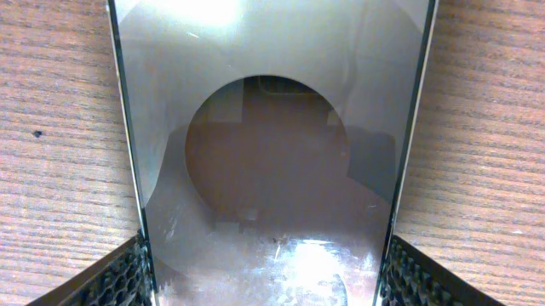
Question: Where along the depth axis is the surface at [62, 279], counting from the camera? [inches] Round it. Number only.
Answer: 4

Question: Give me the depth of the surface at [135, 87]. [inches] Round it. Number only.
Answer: 3

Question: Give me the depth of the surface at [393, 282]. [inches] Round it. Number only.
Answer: 4

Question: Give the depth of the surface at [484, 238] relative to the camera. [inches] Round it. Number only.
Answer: 4

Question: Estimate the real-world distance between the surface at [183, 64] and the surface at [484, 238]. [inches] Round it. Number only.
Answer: 5

